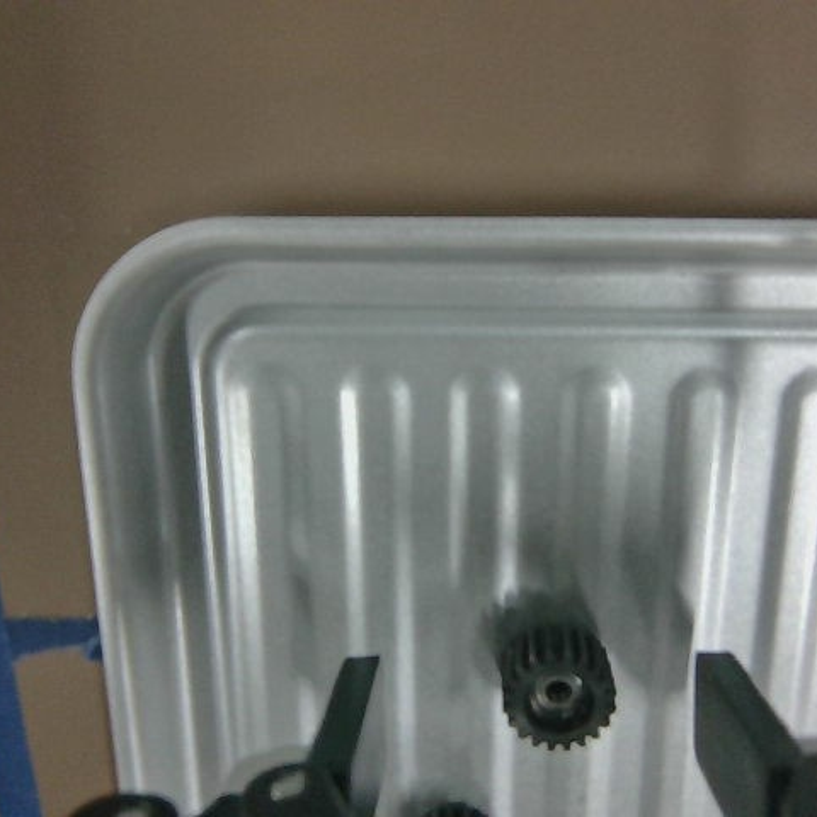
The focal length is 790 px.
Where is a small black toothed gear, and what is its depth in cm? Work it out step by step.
Location: (555, 668)
Edges: (550, 623), (566, 748)
Apparent span = √((566 - 550)² + (748 - 623)²) = 126 px
Physical span ≈ 2.3 cm
Distance = focal length · physical span / apparent span = 790 · 2.3 / 126 = 14.4 cm
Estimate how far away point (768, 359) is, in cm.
14.3
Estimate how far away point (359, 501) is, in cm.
15.0
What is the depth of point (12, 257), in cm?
14.1
